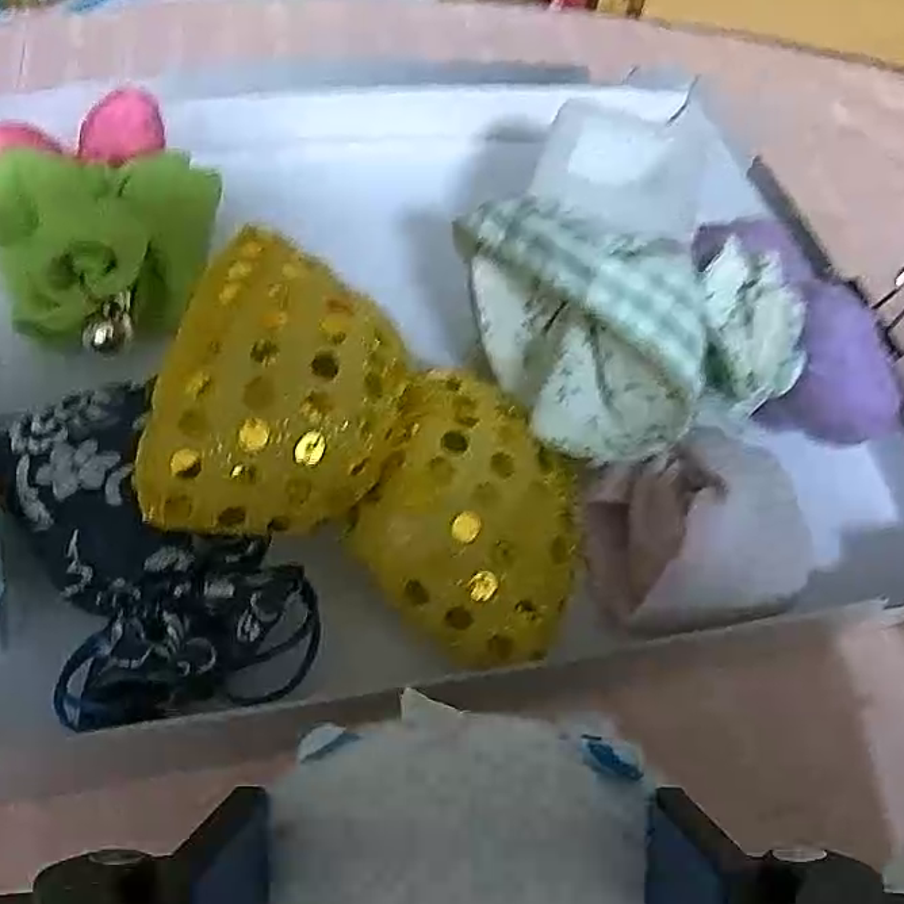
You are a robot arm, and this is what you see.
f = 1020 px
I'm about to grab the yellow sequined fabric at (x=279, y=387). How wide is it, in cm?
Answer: Approx. 5.1 cm
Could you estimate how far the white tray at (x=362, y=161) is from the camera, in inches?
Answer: Approx. 13.0 in
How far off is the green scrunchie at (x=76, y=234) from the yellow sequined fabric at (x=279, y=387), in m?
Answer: Approx. 0.081 m
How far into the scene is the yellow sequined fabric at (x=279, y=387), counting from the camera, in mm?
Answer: Approx. 205 mm
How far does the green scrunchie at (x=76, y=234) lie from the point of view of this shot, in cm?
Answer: Approx. 23.4 cm
